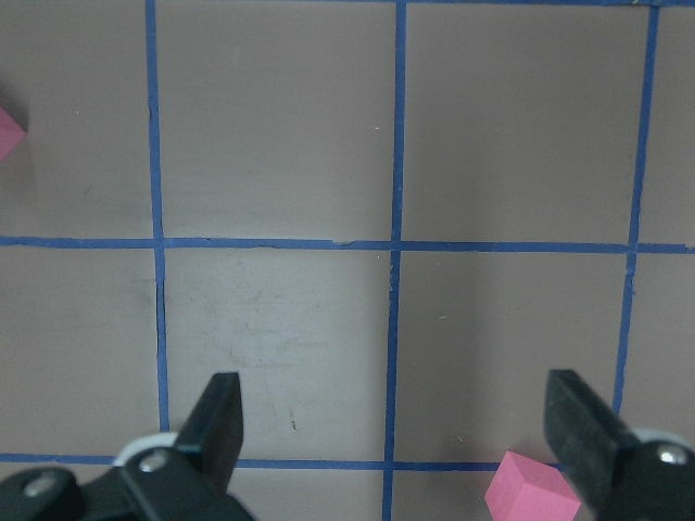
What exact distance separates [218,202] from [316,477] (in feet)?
1.003

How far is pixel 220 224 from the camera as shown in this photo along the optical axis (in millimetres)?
504

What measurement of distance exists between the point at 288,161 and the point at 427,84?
153mm

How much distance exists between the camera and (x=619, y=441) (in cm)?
10.7

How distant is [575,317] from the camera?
1.697 ft

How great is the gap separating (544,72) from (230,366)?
0.425 meters

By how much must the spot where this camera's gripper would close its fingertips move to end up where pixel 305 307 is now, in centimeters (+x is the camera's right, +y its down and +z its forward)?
(-6.3, 1.1, 35.7)

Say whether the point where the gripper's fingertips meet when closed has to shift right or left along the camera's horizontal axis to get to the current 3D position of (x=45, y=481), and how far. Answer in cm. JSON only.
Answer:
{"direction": "left", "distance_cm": 6.9}

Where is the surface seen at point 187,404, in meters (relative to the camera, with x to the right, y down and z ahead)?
(-0.177, 0.152, 0.530)

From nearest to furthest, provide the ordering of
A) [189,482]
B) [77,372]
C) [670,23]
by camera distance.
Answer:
[189,482] → [670,23] → [77,372]

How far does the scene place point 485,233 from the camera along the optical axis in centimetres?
50.6

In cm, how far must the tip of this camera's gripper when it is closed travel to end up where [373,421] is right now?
39.6

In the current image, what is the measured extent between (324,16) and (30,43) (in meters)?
0.280

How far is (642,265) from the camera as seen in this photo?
0.510 m

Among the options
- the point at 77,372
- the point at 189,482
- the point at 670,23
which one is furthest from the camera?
the point at 77,372

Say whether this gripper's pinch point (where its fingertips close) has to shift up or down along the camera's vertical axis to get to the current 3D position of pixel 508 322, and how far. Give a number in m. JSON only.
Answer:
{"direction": "down", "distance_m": 0.027}

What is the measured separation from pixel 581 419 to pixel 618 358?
1.517 feet

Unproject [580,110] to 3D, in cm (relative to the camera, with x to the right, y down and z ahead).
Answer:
(21.6, -14.3, 48.9)

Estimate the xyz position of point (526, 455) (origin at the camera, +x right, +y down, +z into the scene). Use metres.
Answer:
(0.179, 0.209, 0.537)

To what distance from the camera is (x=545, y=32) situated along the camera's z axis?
0.479 metres

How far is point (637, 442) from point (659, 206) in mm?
472

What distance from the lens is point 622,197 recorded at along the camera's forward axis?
501mm

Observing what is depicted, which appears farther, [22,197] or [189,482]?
[22,197]

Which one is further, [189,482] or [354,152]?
[354,152]

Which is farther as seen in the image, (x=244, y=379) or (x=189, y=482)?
(x=244, y=379)

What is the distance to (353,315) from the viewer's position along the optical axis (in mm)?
517

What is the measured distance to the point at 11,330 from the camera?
0.518m
